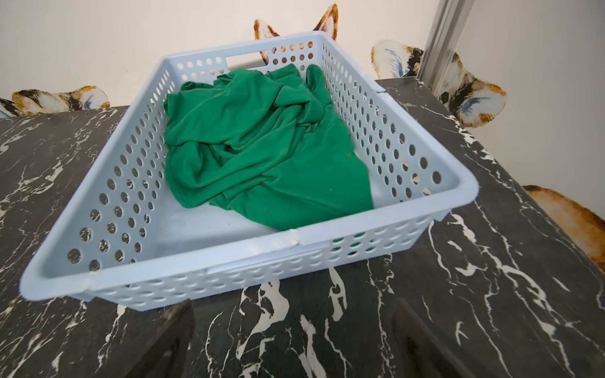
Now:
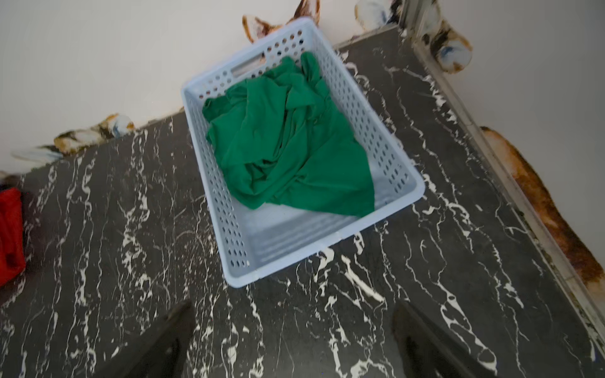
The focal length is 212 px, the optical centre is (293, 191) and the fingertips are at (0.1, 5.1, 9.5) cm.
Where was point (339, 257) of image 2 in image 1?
[296, 317]
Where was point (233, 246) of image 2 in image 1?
[108, 235]
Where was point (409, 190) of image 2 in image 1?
[443, 189]
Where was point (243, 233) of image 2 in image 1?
[152, 235]
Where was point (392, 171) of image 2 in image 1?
[407, 182]
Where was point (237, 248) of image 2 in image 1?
[115, 244]
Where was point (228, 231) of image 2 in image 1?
[114, 209]
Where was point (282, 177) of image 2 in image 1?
[243, 171]
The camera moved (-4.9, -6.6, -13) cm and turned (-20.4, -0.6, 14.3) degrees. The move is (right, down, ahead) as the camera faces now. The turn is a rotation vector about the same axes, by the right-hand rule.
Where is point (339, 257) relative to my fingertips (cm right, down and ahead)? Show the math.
Same point in image 1: (296, 317)
Lens distortion: small
Corrected for the turn = (296, 317) rotated by (20.4, 0.6, -14.3) degrees = (316, 226)
Shift in y = 226 - 257 = -31 px
Pixels from centre = 226 - 191 = 35 px
Depth = (focal length · move down - pixels from centre · move ahead) / shift = (212 · (-6.6) - 35 · (-13)) / (-31) = (-1399.2 - (-455)) / (-31) = -944.2 / (-31) = 30.5 cm
Right of the camera ≈ 6.6 cm
Down from the camera ≈ 8.8 cm
Offset = (right, down, depth) - fingertips = (6.6, 8.8, 30.5) - (0.1, 5.1, 9.5) = (6.5, 3.7, 21.0) cm
Between the fingers? no
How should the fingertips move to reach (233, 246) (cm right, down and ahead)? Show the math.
Same point in image 1: (108, 235)
Lens distortion: small
Corrected for the turn = (108, 235) rotated by (20.4, 0.6, -14.3) degrees = (127, 201)
Shift in x = 127 - 233 = -106 px
Pixels from centre = 127 - 293 = -166 px
Depth = (focal length · move right - pixels from centre · move ahead) / shift = (212 · (-4.9) - (-166) · (-13)) / (-106) = (-1038.8 - 2158) / (-106) = -3196.8 / (-106) = 30.2 cm
Right of the camera ≈ -8.5 cm
Down from the camera ≈ 7.2 cm
Offset = (right, down, depth) - fingertips = (-8.5, 7.2, 30.2) - (0.1, 5.1, 9.5) = (-8.6, 2.1, 20.7) cm
Between the fingers? no
